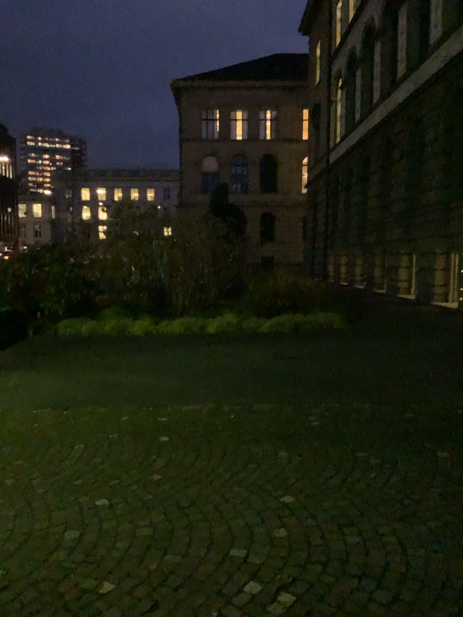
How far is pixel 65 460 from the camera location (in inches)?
162

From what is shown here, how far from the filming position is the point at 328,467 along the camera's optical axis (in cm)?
389

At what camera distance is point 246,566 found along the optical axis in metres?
2.68

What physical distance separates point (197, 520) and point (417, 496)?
148cm

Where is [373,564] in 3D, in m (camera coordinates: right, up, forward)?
(0.75, -1.37, 2.69)

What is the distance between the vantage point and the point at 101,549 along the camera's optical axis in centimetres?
286

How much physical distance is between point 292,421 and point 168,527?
2045 mm

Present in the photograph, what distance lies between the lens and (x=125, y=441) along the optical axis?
4500mm

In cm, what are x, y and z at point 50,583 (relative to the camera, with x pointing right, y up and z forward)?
(-90, -141, 258)

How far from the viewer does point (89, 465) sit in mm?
4016

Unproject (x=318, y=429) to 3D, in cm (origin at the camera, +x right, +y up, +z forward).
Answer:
(80, -116, 468)

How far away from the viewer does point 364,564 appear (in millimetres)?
2695

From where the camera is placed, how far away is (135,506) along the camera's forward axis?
335cm

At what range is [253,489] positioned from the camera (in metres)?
3.56
